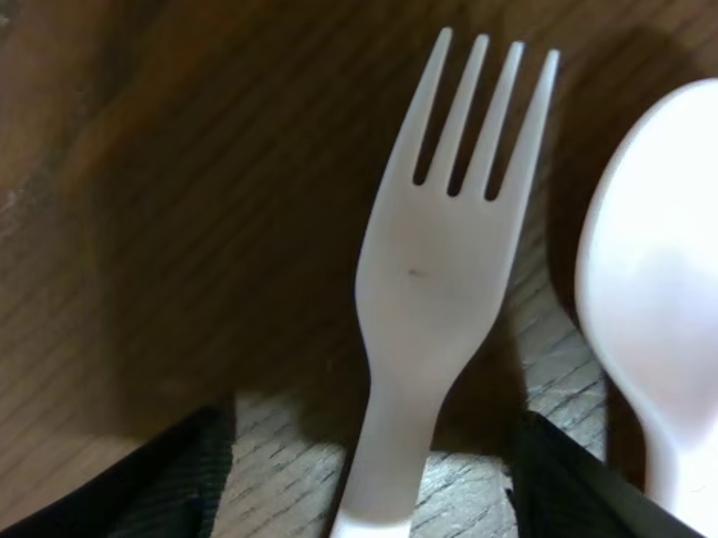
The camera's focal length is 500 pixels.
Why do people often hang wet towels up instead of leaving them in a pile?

Hanging them lets air reach the fabric so they dry faster and don't smell musty.

From the camera, how far is the adjacent spoon near (685,285)? A rough figure will do.

8 centimetres

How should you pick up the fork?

Grip it gently by the handle.

what's the side-to-side gap from the fingers to the adjacent spoon near (685,285)
A rough figure will do.

right by 5 centimetres

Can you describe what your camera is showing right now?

A pale plastic-looking fork lies on a brown wooden surface beside a partly visible white spoon, with dark gripper fingers at the lower edges.

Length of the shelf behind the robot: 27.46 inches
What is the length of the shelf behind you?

27.46 inches

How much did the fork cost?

I can't tell the fork's price from a photo.

